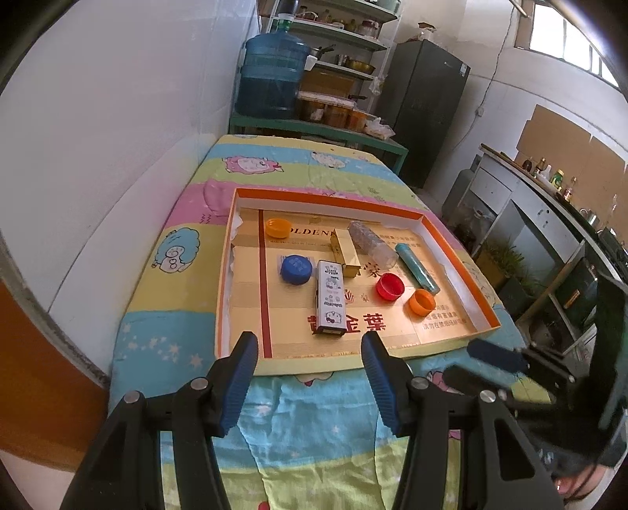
Taking the camera as the origin, where is the teal tube? Express it as x, y, z in cm along x right, y down, z forward.
[13.4, -0.8, 28.3]
